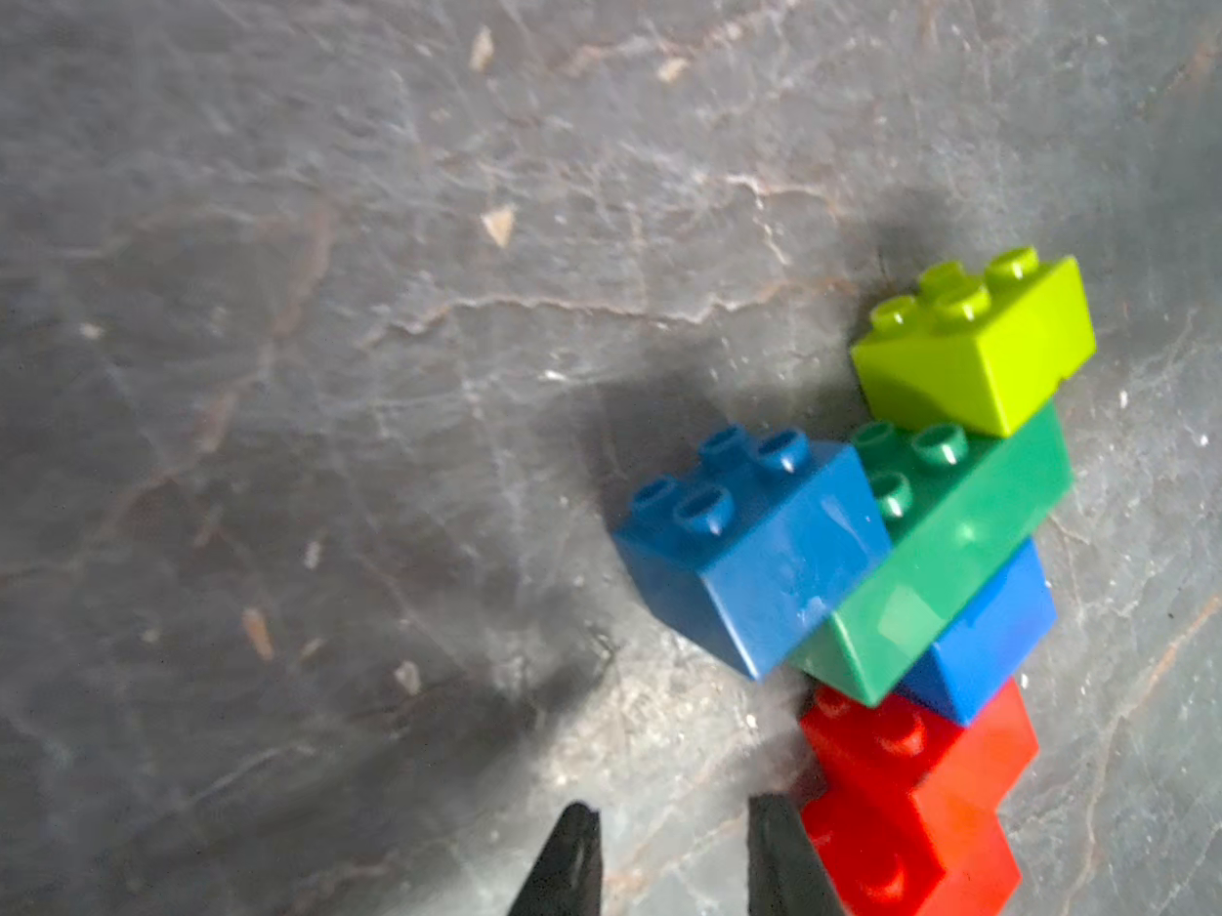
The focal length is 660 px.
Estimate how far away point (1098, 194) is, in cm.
18.2
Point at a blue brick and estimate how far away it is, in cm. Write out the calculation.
Position in the image: (1005, 622)
Opposite edges: (929, 708), (1044, 577)
Apparent size = √((1044 - 929)² + (708 - 577)²) = 174 px
Actual size ≈ 3.5 cm
Distance = focal length · actual size / apparent size = 660 · 3.5 / 174 = 13.3 cm
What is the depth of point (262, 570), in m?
0.091
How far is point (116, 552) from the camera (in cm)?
8.3
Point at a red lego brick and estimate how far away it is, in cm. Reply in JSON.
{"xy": [920, 907], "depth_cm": 12.3}
